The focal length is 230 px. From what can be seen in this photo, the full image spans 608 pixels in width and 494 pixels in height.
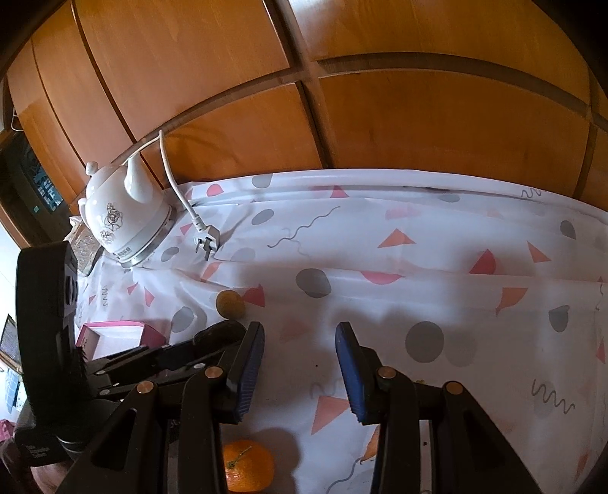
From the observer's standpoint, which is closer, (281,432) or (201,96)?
(281,432)

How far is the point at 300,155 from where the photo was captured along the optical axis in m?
0.295

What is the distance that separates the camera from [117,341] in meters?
0.227

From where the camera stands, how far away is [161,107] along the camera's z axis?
27.2cm

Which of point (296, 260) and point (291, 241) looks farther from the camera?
point (291, 241)

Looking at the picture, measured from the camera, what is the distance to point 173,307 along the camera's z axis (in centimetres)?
22.3

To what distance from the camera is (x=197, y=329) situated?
0.202m

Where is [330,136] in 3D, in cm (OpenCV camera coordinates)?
(4.0, -16.1, 26.0)

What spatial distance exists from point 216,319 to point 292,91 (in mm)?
267

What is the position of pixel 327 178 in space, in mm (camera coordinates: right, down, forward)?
(35, -103, 266)

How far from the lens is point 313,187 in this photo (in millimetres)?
280

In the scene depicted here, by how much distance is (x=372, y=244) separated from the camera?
216mm

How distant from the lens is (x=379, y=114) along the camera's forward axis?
0.700ft

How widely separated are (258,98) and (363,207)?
0.627ft

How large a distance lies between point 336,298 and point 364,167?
0.182 metres

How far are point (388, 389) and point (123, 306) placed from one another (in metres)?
0.347

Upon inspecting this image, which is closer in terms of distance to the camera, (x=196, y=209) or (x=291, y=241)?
(x=291, y=241)

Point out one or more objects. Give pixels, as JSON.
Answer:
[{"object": "orange mandarin", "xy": [247, 471]}]
